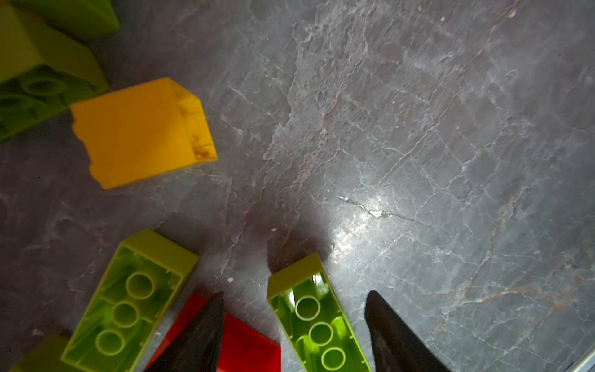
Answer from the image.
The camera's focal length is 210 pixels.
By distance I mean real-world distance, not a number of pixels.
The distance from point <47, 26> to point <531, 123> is 24.7 cm.
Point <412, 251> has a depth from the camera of 13.1 cm.
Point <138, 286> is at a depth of 10.2 cm.
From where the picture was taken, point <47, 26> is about 8.4 cm away.
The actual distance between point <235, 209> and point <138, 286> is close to 5.7 cm.
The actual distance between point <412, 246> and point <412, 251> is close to 0.3 cm.
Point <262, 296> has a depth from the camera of 12.8 cm.
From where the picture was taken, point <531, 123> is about 12.6 cm away.
